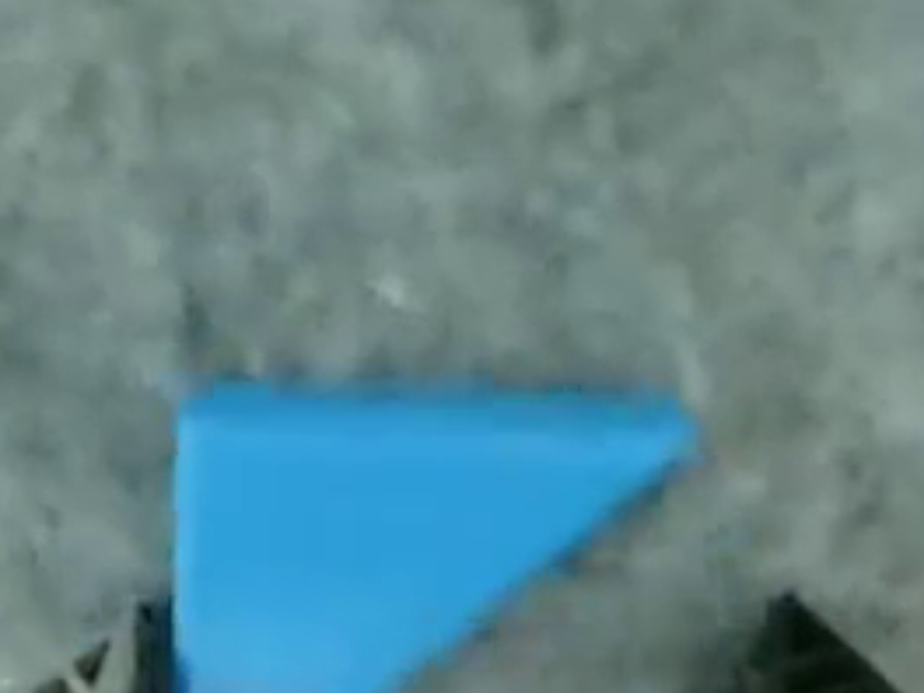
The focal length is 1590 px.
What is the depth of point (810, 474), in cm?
10.9
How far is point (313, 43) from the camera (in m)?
0.101
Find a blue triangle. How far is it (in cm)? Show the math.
Location: (351, 526)
Endpoints: (234, 387), (449, 645)
Span in the image = √((449 - 234)² + (645 - 387)²) = 336 px
Real span ≈ 2.3 cm
Depth = focal length × real span / span in the image = 1590 × 2.3 / 336 = 10.9 cm
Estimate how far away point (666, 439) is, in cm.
10.5
